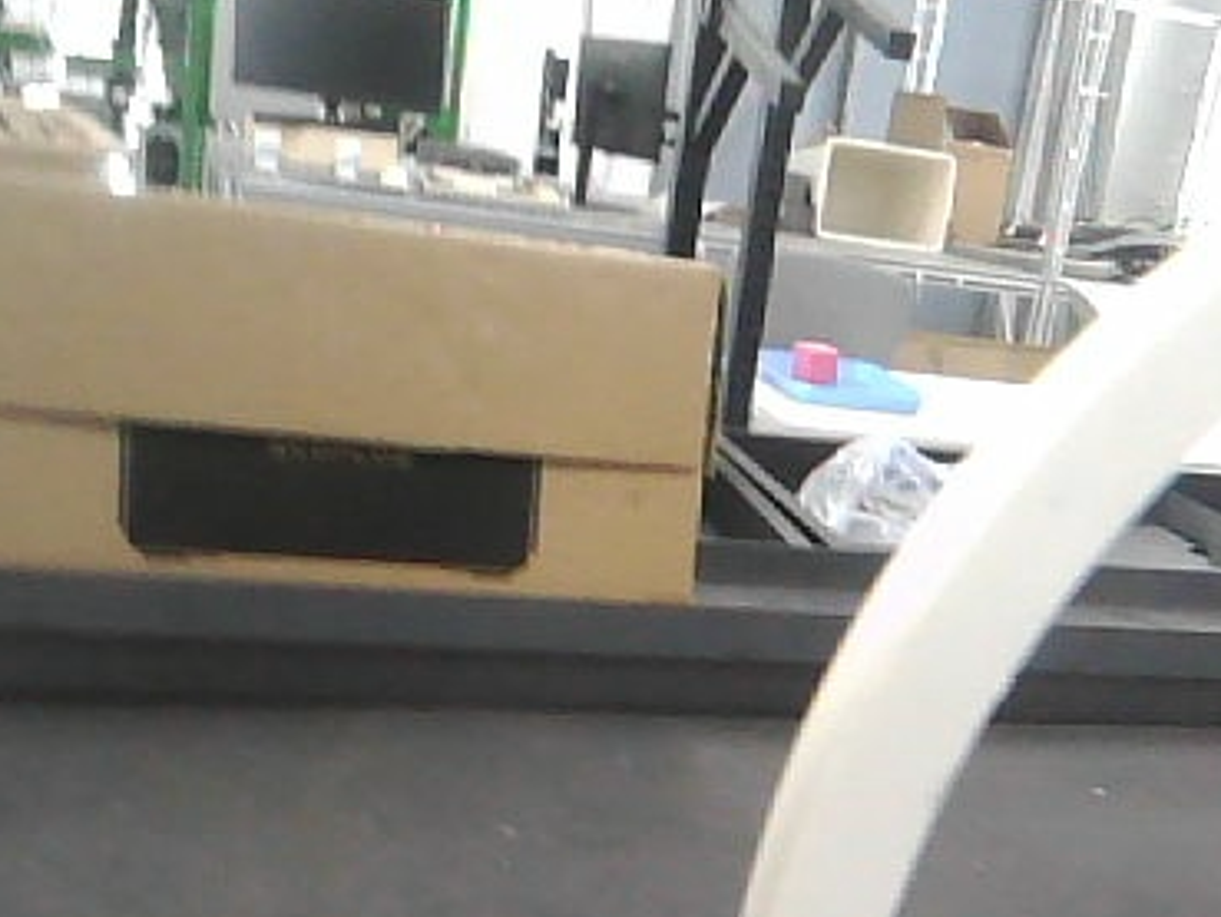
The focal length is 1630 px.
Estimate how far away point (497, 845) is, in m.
0.85
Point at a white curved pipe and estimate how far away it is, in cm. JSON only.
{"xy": [1030, 511], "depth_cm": 9.1}
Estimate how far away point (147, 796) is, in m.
0.85
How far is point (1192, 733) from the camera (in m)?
1.16
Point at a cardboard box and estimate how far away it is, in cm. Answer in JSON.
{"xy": [163, 385], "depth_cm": 91.7}
